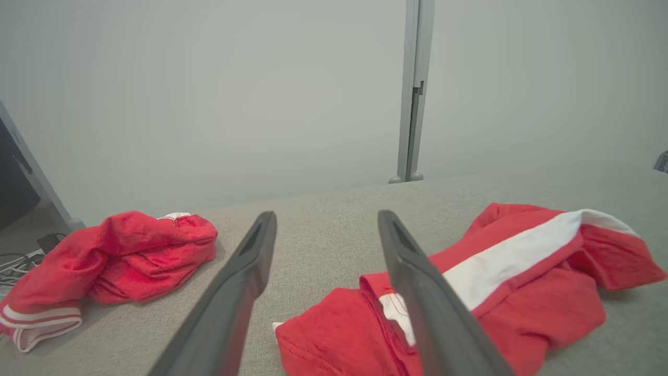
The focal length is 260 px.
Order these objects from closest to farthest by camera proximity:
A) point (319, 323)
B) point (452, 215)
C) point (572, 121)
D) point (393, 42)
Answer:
point (319, 323)
point (452, 215)
point (393, 42)
point (572, 121)

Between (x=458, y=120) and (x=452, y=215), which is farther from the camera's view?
(x=458, y=120)

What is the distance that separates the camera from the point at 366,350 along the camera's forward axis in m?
0.179

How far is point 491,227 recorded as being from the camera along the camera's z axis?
0.241 m

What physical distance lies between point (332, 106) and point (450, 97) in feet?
1.085

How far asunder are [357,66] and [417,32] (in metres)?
0.168

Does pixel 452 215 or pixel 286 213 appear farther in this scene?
pixel 286 213

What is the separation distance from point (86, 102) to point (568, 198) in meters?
1.003

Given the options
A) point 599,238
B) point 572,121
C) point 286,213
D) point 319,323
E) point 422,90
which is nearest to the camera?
point 319,323

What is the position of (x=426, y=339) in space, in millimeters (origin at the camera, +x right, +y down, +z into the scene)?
(24, 36, 66)

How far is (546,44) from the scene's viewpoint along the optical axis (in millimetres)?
665

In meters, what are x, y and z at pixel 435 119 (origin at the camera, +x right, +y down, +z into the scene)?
(0.287, -0.228, 0.734)

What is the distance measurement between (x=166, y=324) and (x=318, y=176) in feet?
1.837

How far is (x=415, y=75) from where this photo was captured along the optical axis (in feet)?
2.203

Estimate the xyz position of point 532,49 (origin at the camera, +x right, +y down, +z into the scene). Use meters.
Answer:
(0.528, -0.402, 0.668)

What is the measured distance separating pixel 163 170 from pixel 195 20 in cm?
37.6

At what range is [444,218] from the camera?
36.3 cm

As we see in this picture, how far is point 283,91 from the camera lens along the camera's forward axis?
2.089 ft

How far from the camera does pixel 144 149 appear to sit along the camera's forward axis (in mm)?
650

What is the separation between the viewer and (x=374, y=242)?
1.065 ft

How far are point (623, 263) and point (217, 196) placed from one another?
79.5 centimetres

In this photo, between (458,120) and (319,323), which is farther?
(458,120)

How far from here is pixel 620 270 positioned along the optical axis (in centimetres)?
21.0
